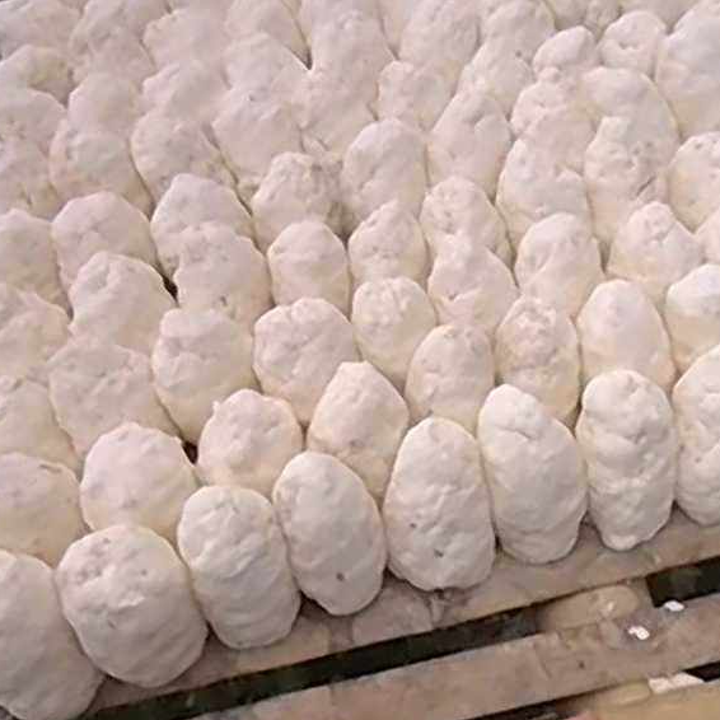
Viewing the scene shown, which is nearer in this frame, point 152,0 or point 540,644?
point 540,644

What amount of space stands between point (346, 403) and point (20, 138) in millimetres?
368

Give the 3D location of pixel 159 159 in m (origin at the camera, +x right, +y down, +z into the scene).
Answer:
(-0.160, -0.160, 0.723)

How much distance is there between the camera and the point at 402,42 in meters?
0.81

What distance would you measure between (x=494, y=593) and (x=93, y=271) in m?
0.36

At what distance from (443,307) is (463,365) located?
6.3 cm

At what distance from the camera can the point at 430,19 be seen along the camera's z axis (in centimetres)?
78.5

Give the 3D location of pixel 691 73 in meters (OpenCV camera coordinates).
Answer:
(0.275, -0.238, 0.746)

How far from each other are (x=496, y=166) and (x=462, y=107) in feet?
0.18

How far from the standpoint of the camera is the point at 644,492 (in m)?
0.62

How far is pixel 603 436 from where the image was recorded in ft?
2.00

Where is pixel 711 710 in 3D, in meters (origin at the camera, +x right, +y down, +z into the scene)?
(0.228, 0.227, 0.605)

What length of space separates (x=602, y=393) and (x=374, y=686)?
24.5 centimetres

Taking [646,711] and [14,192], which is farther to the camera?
[14,192]

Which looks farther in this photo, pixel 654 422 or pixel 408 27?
pixel 408 27

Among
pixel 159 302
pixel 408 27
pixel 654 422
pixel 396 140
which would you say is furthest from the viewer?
pixel 408 27

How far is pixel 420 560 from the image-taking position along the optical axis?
61.1 centimetres

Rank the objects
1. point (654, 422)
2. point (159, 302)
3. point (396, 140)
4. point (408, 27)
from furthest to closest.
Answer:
point (408, 27) → point (396, 140) → point (159, 302) → point (654, 422)

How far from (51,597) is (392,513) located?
21.6 cm

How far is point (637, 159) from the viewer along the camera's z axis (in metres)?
0.70

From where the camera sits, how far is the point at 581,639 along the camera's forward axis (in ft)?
2.06

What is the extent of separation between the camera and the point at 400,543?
0.61 meters

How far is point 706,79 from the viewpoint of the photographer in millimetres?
745
